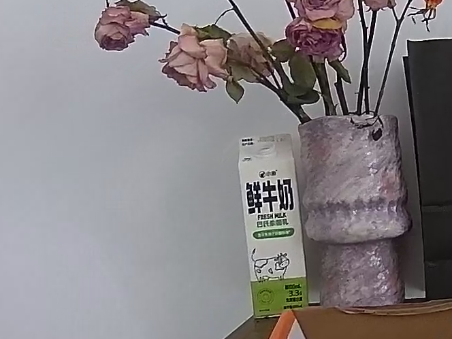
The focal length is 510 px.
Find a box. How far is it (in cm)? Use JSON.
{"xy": [266, 159], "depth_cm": 63.7}
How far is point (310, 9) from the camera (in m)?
0.48
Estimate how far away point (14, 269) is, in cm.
93.3
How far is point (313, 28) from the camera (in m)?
0.48
